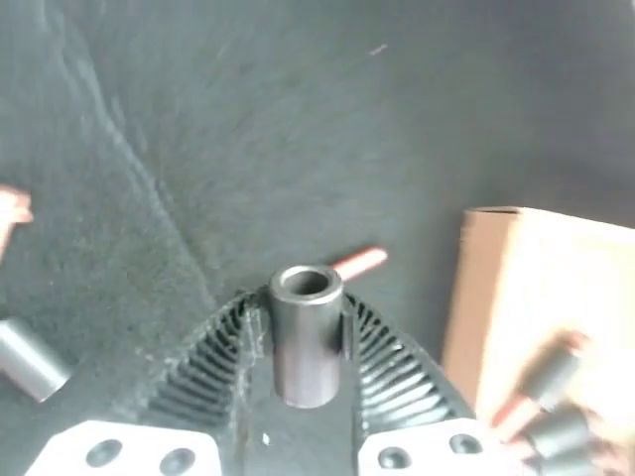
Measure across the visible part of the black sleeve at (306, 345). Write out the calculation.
Physical size ≈ 4.2 cm
Opposite edges: (306, 266), (306, 408)
Size in the image = 408 - 266 = 142 px
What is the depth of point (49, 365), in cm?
19.3
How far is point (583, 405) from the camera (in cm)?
28.6
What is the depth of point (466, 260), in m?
0.26
